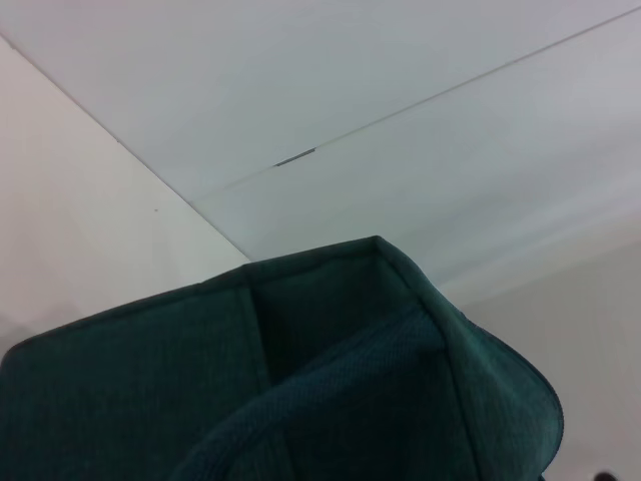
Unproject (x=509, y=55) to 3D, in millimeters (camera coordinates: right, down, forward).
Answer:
(178, -172, 563)

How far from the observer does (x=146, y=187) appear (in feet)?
1.734

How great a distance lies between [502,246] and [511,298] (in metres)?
0.463

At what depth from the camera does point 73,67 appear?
0.413m

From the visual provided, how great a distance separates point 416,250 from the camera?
994mm

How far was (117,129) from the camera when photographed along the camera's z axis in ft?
1.596

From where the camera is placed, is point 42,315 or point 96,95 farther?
point 96,95

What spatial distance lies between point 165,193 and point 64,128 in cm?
16.8

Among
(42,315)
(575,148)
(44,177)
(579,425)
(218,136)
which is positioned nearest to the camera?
(42,315)

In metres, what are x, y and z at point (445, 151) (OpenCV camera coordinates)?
(0.150, -0.105, 0.701)

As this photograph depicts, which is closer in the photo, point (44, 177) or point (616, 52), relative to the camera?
point (44, 177)

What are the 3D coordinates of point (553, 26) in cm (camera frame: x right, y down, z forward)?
(21.1, -19.2, 54.5)

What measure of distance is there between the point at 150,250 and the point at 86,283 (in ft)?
0.410

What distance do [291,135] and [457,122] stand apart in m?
0.191

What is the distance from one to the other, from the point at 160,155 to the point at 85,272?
0.198m

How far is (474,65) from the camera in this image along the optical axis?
22.06 inches

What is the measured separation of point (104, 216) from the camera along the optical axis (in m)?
0.418

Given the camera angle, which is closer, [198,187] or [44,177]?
[44,177]

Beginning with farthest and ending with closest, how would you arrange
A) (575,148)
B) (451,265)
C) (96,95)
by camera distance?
(451,265) > (575,148) > (96,95)

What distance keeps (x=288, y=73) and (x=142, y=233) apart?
0.171 m

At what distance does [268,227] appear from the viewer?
73.7 centimetres

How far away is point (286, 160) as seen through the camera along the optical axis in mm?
608

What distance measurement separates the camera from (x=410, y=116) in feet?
1.986
